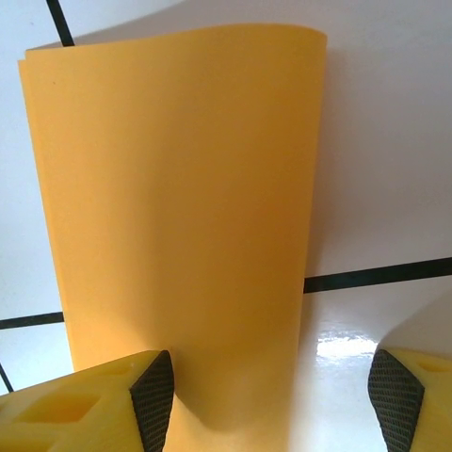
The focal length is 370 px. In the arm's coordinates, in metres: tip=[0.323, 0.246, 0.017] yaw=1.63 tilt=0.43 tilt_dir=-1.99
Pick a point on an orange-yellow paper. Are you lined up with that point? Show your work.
Orange-yellow paper: at (174, 140)
Going straight down, the gripper lands at: (276, 365)
Gap right in the image ≈ -0.022 m
Gap up in the image ≈ 0.055 m
Image right, in the arm's axes = (cos(yaw), sin(yaw)) = (cos(1.63), sin(1.63)) = (-0.059, 0.998)
Image up, in the arm's axes = (-sin(yaw), cos(yaw)) = (-0.998, -0.059)
Move = gap right × image right + gap up × image up = -0.022 × (-0.059, 0.998) + 0.055 × (-0.998, -0.059) = (-0.054, -0.025) m
Target = tip + move = (0.323, 0.246) + (-0.054, -0.025) = (0.269, 0.221) m
Distance to move = √((-0.054)² + (-0.025)²) = 0.060 m
Lined up (within 0.02 m)? 0.060 ≥ 0.02, so no
